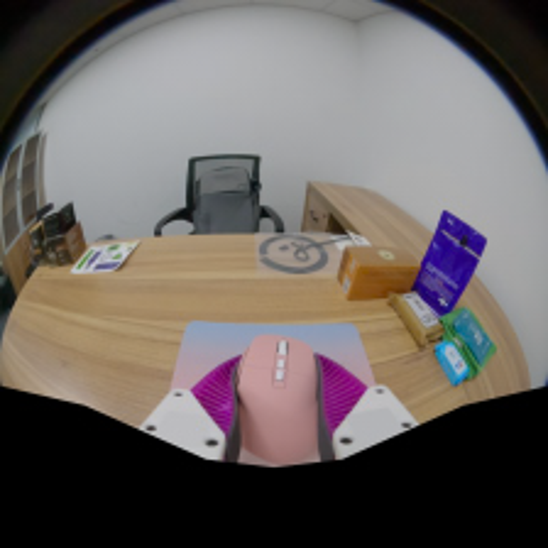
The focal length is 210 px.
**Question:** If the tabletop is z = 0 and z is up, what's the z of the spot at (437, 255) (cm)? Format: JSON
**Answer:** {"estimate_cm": 10.1}

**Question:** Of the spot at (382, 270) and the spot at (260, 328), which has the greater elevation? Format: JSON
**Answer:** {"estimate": "spot at (382, 270)"}

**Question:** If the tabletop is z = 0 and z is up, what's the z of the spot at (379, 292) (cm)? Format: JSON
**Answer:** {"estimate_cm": 1.6}

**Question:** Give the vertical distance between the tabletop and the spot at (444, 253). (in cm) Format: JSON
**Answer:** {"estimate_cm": 11.2}

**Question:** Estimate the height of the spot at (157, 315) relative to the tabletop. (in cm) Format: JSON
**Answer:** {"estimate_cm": 0.0}

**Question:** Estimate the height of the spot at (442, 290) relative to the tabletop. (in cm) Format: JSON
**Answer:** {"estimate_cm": 4.6}

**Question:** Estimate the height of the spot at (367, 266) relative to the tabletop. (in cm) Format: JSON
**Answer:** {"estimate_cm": 7.1}

